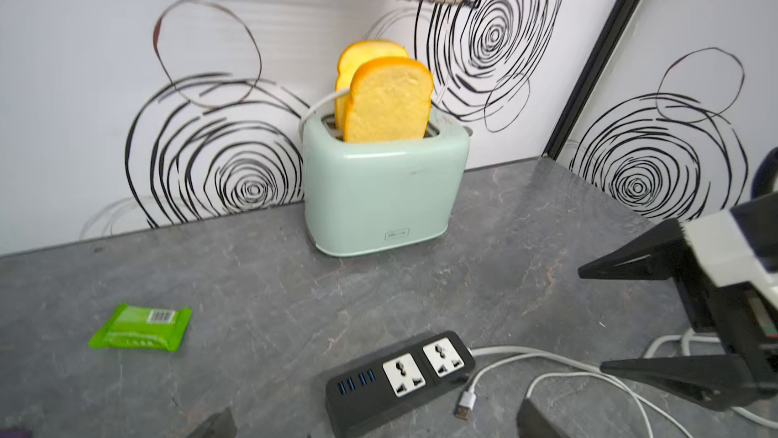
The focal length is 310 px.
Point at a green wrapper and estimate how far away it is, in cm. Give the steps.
Location: (136, 328)
Endpoints: (139, 348), (141, 307)
Span in the image = √((141 − 139)² + (348 − 307)²) = 41 px
Actual span ≈ 4.3 cm
Distance from the camera = focal length × actual span / span in the image = 310 × 4.3 / 41 = 32.5 cm
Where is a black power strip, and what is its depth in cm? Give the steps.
Location: (407, 377)
Endpoints: (328, 415), (466, 347)
Span in the image = √((466 − 328)² + (415 − 347)²) = 154 px
Actual span ≈ 16.1 cm
Distance from the camera = focal length × actual span / span in the image = 310 × 16.1 / 154 = 32.4 cm
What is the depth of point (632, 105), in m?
0.67
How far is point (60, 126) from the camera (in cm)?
37.1
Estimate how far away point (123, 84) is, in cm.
37.4
